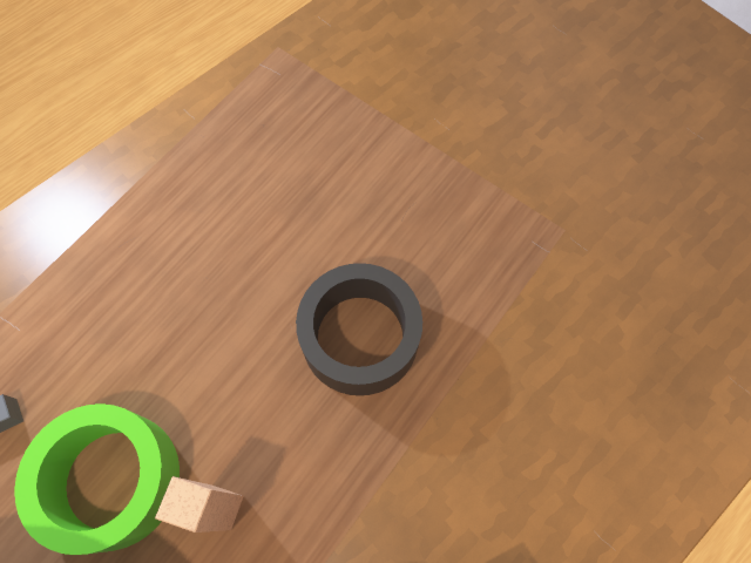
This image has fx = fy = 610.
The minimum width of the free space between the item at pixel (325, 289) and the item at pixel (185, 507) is 11.1 centimetres.
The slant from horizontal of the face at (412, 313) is 0 deg.
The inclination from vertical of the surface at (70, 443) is 0 deg.
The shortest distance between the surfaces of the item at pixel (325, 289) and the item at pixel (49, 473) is 12.9 centimetres.
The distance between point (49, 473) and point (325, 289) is 25.7 centimetres.
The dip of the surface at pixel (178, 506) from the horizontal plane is 0 deg.
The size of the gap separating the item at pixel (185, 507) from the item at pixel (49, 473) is 2.5 centimetres.
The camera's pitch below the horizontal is 69 deg.
